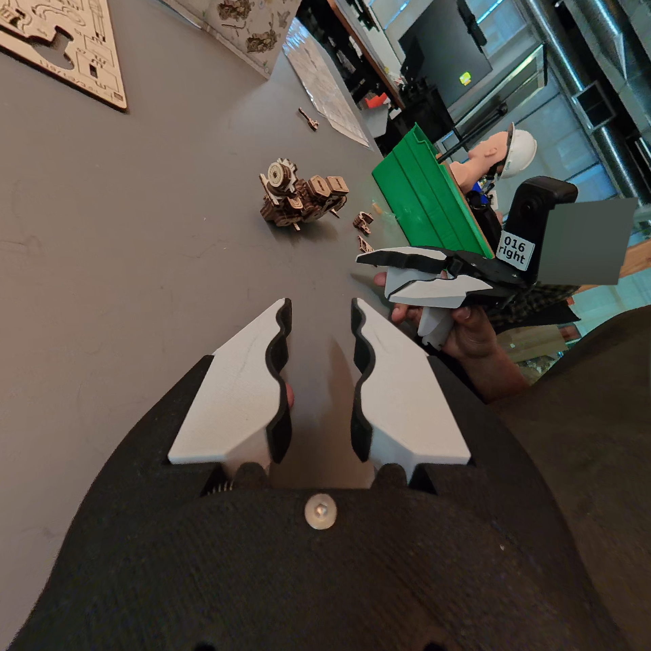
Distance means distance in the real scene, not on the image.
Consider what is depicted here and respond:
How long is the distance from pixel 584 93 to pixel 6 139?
6.807 meters

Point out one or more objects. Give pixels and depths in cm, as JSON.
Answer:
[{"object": "green bin", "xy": [430, 197], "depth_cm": 48.1}]

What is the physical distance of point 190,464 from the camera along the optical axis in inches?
2.43

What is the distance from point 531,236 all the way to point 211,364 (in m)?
0.298

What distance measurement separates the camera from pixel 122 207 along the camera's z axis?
0.135 meters

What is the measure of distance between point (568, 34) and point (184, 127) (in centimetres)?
701.8

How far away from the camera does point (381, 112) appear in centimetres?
277.6

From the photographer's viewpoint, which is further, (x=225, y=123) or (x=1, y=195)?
(x=225, y=123)

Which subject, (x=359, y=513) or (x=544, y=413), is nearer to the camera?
(x=359, y=513)

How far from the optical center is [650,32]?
2794 millimetres

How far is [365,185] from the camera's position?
46.0 cm

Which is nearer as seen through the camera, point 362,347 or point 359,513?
point 359,513

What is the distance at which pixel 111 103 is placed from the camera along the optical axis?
151 millimetres

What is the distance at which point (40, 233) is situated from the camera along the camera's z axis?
0.349ft

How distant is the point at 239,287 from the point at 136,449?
0.119m

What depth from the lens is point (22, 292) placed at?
0.096 m

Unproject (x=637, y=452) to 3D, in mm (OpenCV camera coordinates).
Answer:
(204, 83, 179)

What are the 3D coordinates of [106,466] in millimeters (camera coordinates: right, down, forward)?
(-49, 32, 61)
